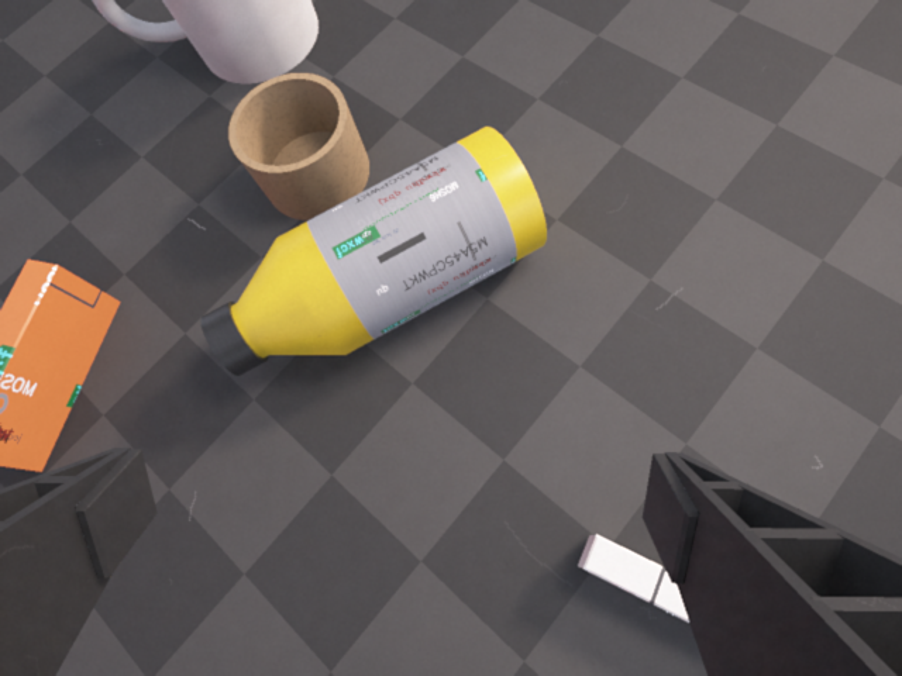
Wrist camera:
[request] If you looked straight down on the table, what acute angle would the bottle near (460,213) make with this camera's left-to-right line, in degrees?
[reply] 28 deg
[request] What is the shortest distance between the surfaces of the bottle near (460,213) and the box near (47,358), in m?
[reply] 0.07 metres
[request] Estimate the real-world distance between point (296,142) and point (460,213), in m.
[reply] 0.14 metres
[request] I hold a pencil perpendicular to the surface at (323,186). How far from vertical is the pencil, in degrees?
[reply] 90 deg
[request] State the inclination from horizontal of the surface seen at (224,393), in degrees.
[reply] 0 deg
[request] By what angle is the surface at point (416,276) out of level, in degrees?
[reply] 57 deg
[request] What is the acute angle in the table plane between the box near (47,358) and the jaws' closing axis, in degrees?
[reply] 77 deg
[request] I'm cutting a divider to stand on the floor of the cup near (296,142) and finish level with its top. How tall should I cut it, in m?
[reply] 0.04 metres
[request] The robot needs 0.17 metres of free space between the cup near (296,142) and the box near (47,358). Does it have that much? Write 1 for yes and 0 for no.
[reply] 0
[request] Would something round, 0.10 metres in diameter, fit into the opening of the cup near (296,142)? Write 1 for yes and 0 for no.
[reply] 0
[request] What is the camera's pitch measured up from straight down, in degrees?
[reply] 21 deg
